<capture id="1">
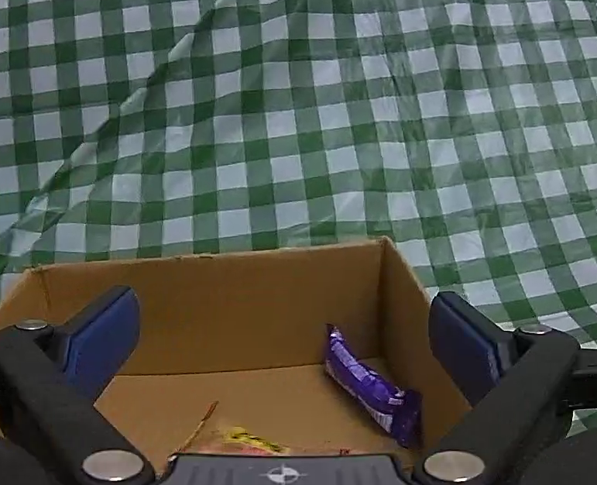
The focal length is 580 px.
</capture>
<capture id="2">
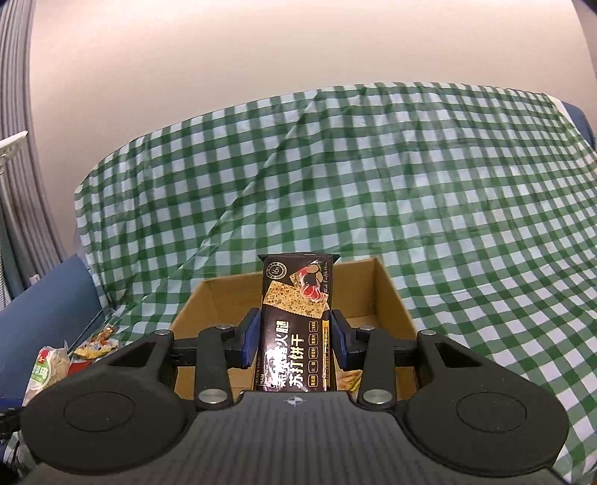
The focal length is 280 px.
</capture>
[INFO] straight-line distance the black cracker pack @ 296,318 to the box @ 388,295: 24cm
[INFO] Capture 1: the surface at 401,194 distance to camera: 62cm
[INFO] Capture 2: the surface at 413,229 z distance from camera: 57cm
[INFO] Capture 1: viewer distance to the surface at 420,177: 63cm
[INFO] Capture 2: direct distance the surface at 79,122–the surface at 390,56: 113cm
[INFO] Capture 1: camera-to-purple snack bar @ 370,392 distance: 38cm
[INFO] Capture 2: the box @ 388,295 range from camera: 35cm
